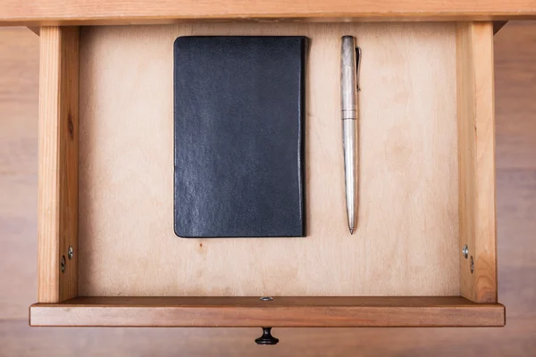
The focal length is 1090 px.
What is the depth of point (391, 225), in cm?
75.2
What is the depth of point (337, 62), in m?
0.76
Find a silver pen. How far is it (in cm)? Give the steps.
Location: (349, 121)
Edges: (347, 36), (351, 232)
Size in pixels = sqrt((351 - 347)**2 + (232 - 36)**2) = 196 px
Physical size ~ 13.5 cm
Depth = focal length * physical size / size in pixels = 1090 * 13.5 / 196 = 75.1 cm
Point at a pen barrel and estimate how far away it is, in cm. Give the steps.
Location: (350, 169)
Edges: (349, 120), (352, 230)
Size in pixels = sqrt((352 - 349)**2 + (230 - 120)**2) = 110 px
Physical size ~ 7.6 cm
Depth = focal length * physical size / size in pixels = 1090 * 7.6 / 110 = 75.3 cm
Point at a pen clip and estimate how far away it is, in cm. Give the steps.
Location: (357, 67)
Edges: (357, 47), (357, 91)
Size in pixels = 91 - 47 = 44 px
Physical size ~ 3.0 cm
Depth = focal length * physical size / size in pixels = 1090 * 3.0 / 44 = 74.3 cm
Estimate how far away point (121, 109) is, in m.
0.76
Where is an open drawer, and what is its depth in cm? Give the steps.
Location: (316, 269)
Edges: (41, 190), (491, 183)
Size in pixels = sqrt((491 - 41)**2 + (190 - 183)**2) = 450 px
Physical size ~ 31.1 cm
Depth = focal length * physical size / size in pixels = 1090 * 31.1 / 450 = 75.3 cm
